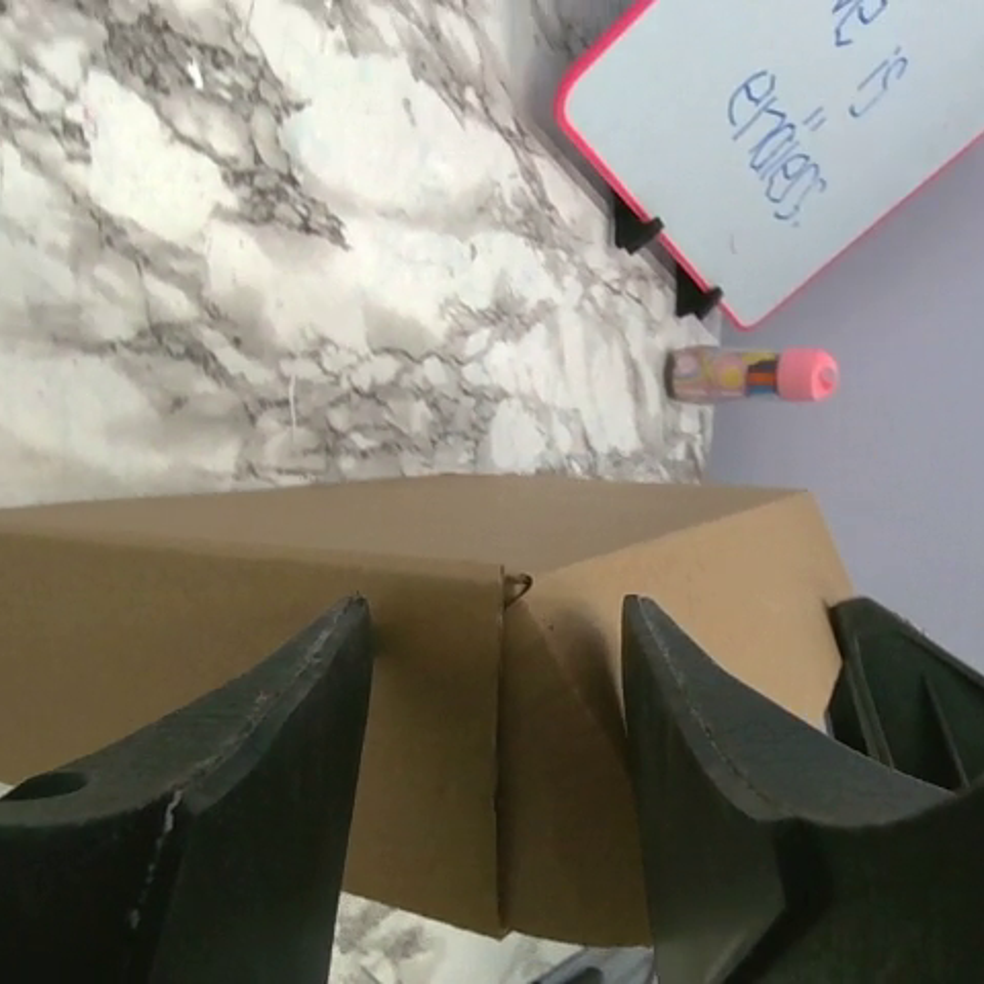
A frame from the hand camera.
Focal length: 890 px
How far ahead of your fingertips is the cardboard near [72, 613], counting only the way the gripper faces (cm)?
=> 2.0 centimeters.
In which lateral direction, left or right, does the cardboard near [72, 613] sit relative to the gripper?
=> Left.
